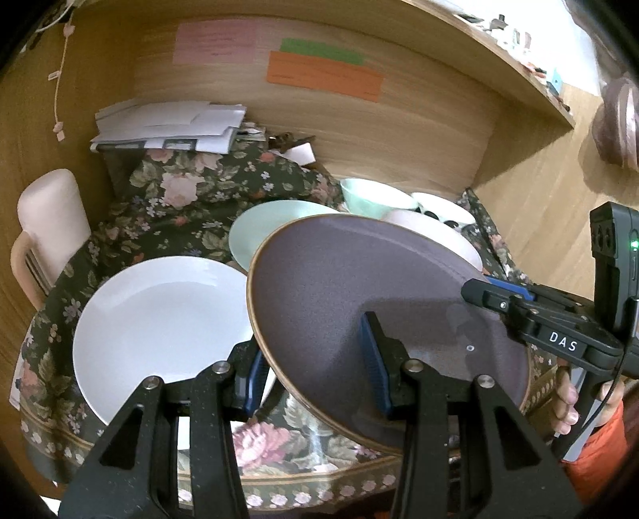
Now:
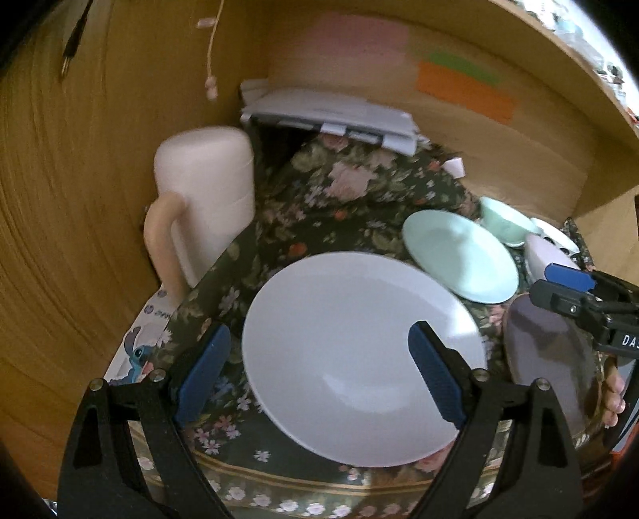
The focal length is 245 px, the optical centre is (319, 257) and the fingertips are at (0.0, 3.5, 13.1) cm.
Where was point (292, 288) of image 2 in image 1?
[108, 299]
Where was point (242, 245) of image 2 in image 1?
[75, 264]
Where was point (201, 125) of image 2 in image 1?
[52, 167]
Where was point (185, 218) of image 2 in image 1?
[36, 249]
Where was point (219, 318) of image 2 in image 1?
[66, 323]
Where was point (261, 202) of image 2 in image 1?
[112, 220]
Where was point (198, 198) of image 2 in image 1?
[41, 233]
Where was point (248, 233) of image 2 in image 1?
[81, 253]
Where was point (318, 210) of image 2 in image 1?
[160, 219]
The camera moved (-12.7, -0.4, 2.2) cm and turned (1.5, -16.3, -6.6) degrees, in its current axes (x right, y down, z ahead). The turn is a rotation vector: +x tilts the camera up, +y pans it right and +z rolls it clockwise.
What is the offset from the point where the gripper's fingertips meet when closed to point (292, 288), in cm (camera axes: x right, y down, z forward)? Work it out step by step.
Same point in image 1: (108, 299)
Lens distortion: too large to triangulate
Depth ≈ 21.0 cm
Right of the camera = (x - centre x) × depth / focal length = (292 - 319) × 21.0 / 245 = -2.3 cm
Down from the camera = (y - centre y) × depth / focal length = (288 - 257) × 21.0 / 245 = 2.7 cm
From the fingertips = (right, down, depth) - fingertips = (-2.3, 2.7, 21.0) - (0.0, 3.5, 13.1) = (-2.3, -0.8, 7.9) cm
Is that point where the fingertips would close? no
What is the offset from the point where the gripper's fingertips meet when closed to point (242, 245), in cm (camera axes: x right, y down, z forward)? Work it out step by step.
Same point in image 1: (75, 264)
Lens distortion: too large to triangulate
Depth ≈ 18.9 cm
Right of the camera ≈ -6.1 cm
Down from the camera ≈ -1.0 cm
From the fingertips = (right, down, depth) - fingertips = (-6.1, -1.0, 18.9) - (0.0, 3.5, 13.1) = (-6.1, -4.5, 5.8) cm
Is that point where the fingertips would close? no
